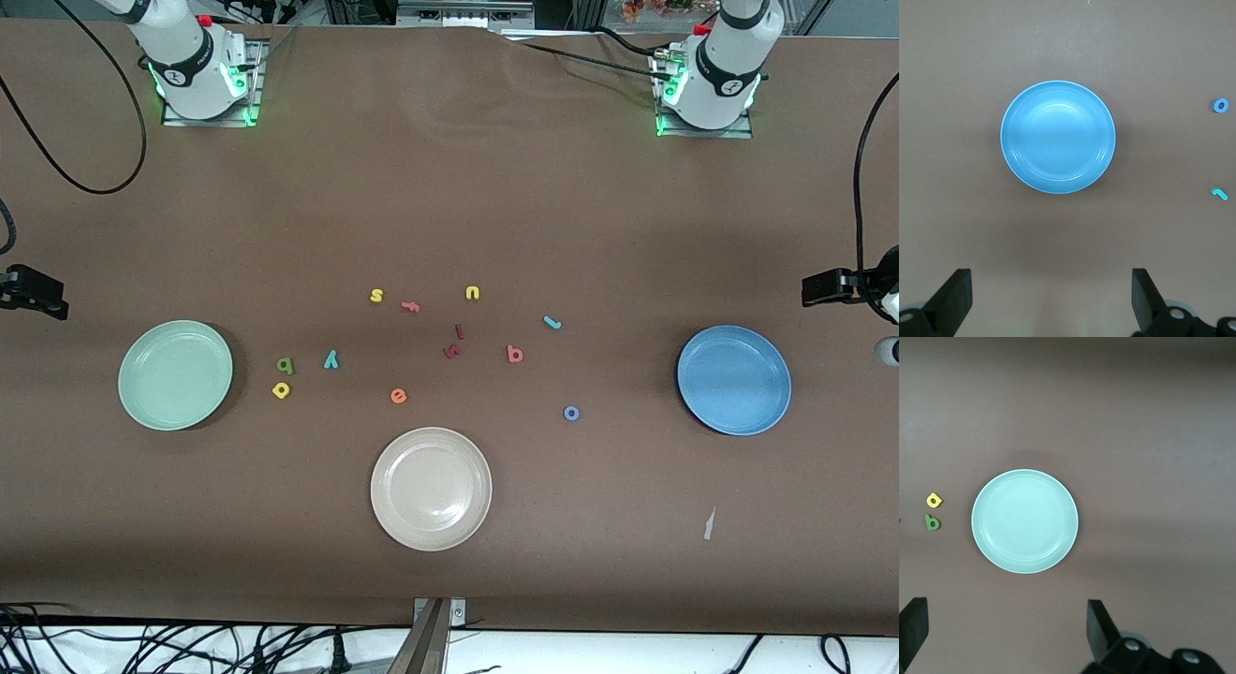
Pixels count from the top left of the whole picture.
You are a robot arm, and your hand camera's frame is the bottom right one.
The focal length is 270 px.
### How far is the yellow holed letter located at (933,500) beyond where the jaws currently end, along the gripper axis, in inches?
~14.9 in

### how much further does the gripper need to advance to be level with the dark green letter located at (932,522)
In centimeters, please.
~37.9 cm

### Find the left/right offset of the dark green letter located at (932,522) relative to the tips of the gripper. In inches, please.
6.9 in to the left

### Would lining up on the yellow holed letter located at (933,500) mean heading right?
no

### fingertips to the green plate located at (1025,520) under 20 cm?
no

